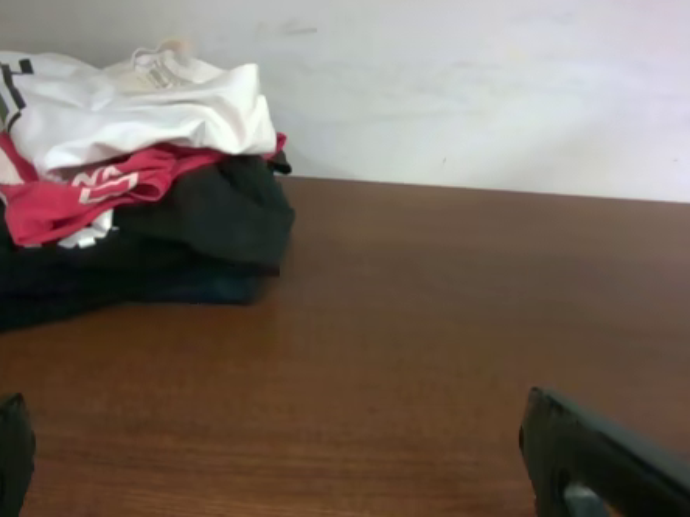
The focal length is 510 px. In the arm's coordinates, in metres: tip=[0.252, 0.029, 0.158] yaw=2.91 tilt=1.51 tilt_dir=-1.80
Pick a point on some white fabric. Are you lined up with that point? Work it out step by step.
White fabric: pixel (160, 98)
Spot straight below the gripper: below the picture
Offset right in the picture: about -0.094 m
Offset up in the picture: about 0.329 m
Picture right, in the arm's axes = (cos(yaw), sin(yaw)) = (cos(2.91), sin(2.91)) = (-0.973, 0.230)
Picture up, in the arm's axes = (-sin(yaw), cos(yaw)) = (-0.230, -0.973)
Move = offset right * picture right + offset up * picture up = -0.094 * (-0.973, 0.230) + 0.329 * (-0.230, -0.973) = (0.016, -0.342) m
New position = tip + move = (0.252, 0.029) + (0.016, -0.342) = (0.268, -0.313) m
Length of the move = sqrt(0.016^2 + (-0.342)^2) = 0.342 m
Lined up (within 0.02 m)? 0.342 >= 0.02, so no
